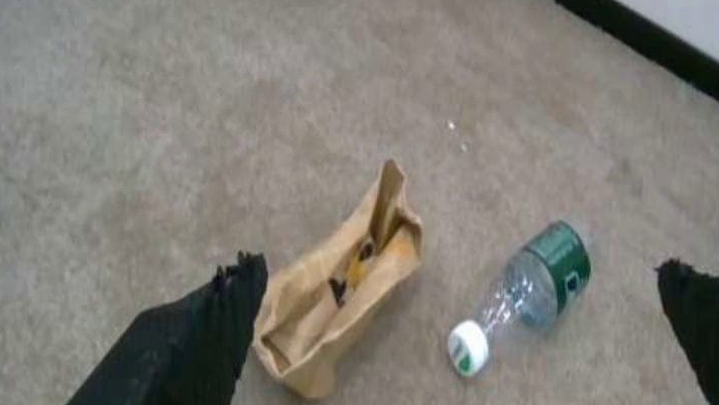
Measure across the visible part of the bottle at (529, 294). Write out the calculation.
True size ≈ 14.7 cm
Edges: (462, 375), (579, 235)
Size in the image = √((579 − 462)² + (375 − 235)²) = 182 px
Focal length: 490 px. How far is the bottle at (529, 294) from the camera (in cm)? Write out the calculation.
Distance from the camera = focal length × true size / size in the image = 490 × 14.7 / 182 = 39.6 cm
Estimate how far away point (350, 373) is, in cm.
37.7
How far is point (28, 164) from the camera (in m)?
0.395
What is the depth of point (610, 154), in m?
0.685
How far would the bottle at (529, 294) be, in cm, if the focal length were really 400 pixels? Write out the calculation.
Distance from the camera = focal length × true size / size in the image = 400 × 14.7 / 182 = 32.3 cm
